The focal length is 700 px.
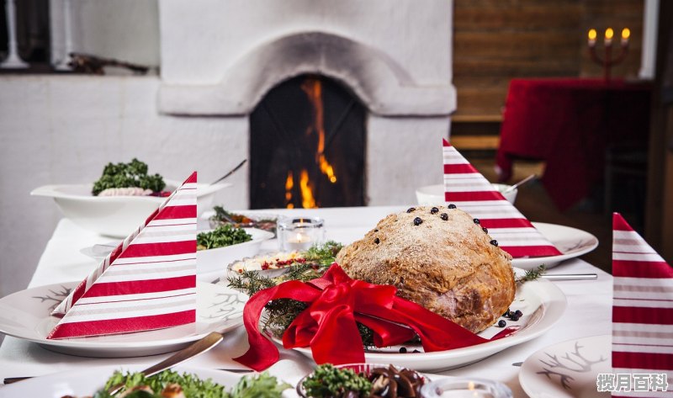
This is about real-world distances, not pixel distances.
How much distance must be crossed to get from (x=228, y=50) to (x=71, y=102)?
708 millimetres

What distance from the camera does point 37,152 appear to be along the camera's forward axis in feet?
9.88

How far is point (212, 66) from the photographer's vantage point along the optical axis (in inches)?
121

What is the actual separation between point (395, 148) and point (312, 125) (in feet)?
1.35

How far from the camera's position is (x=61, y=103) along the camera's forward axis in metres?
2.99

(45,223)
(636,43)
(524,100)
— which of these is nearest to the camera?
(45,223)

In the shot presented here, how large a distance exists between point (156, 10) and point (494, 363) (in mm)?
3107

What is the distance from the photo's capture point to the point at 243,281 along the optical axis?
1.01 metres

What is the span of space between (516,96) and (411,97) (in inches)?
77.7

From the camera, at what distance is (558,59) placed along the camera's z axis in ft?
25.1

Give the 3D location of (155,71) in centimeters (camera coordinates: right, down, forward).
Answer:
(-92, -64, 354)

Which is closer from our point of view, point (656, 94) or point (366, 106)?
point (366, 106)

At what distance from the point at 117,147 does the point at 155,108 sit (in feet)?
0.79

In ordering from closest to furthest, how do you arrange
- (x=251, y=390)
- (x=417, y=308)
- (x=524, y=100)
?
(x=251, y=390), (x=417, y=308), (x=524, y=100)

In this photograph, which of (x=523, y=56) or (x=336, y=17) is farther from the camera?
(x=523, y=56)

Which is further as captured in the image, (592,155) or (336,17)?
(592,155)

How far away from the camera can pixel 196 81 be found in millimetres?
3072

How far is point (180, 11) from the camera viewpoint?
9.89 ft

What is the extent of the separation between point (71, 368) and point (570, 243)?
3.14ft

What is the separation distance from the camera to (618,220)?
1.93 ft

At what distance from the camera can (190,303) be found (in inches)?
34.3

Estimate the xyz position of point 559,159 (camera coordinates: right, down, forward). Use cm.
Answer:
(152, -27, 479)

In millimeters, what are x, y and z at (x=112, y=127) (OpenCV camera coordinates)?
(-977, -312, 3049)
